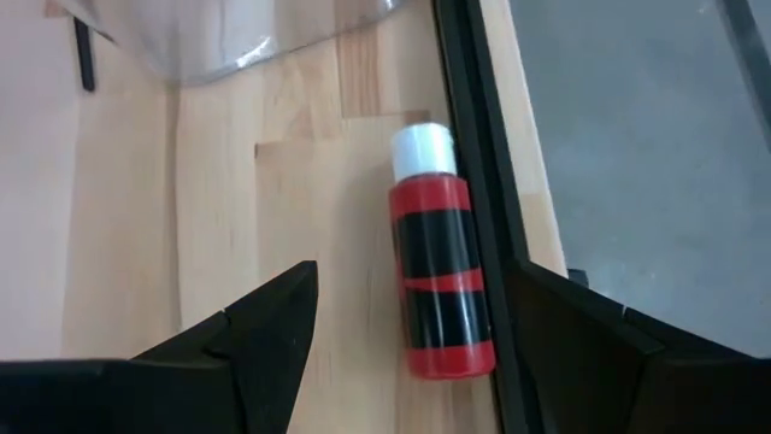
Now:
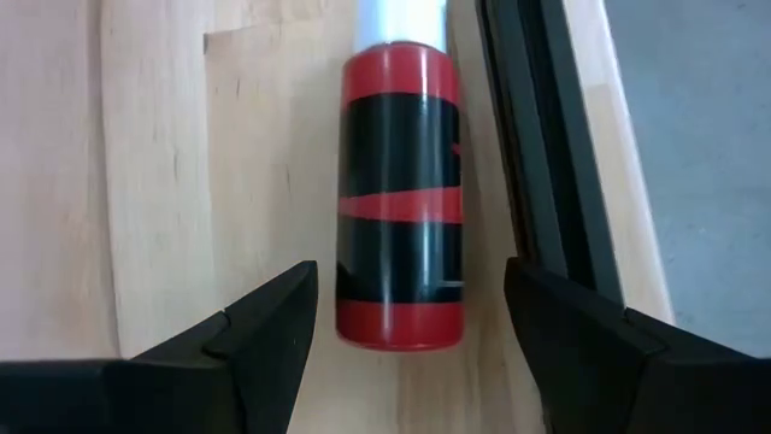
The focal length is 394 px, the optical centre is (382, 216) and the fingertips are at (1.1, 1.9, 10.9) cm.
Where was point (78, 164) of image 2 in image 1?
[156, 235]
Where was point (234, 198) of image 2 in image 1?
[277, 266]
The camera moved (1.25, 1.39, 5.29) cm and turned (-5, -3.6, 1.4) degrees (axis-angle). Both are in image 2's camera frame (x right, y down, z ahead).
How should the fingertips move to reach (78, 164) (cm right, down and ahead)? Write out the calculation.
Match in image 1: (156, 235)
Lens distortion: small
Corrected for the turn = (156, 235) rotated by (5, 3.6, -1.4) degrees = (188, 206)
Parallax in x = 188 − 78 = 110 px
Pixels from centre = 188 − 382 = -194 px
Depth = (focal length × move right − pixels from centre × move ahead) ÷ parallax = (394 × 1.25 − (-194) × 5.29) ÷ 110 = (492.5 − (-1026.26)) ÷ 110 = 1518.76 ÷ 110 = 13.8 cm
Right of the camera ≈ -10.8 cm
Down from the camera ≈ -1.9 cm
Offset = (right, down, depth) − fingertips = (-10.8, -1.9, 13.8) − (1.1, 1.9, 10.9) = (-11.9, -3.8, 2.9) cm
If I closed now, would that point be between the fingertips? no
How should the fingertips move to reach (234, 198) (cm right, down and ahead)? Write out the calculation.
Match in image 1: (277, 266)
Lens distortion: small
Corrected for the turn = (277, 266) rotated by (5, 3.6, -1.4) degrees = (305, 233)
Parallax in x = 305 − 234 = 71 px
Pixels from centre = 305 − 382 = -77 px
Depth = (focal length × move right − pixels from centre × move ahead) ÷ parallax = (394 × 1.25 − (-77) × 5.29) ÷ 71 = (492.5 − (-407.33)) ÷ 71 = 899.83 ÷ 71 = 12.7 cm
Right of the camera = (x − centre x) × depth ÷ focal length = (234 − 382) × 12.7 ÷ 394 = -4.8 cm
Down from the camera = (y − centre y) × depth ÷ focal length = (198 − 216) × 12.7 ÷ 394 = -0.6 cm
Offset = (right, down, depth) − fingertips = (-4.8, -0.6, 12.7) − (1.1, 1.9, 10.9) = (-5.9, -2.5, 1.8) cm
If I closed now, would that point be between the fingertips? no
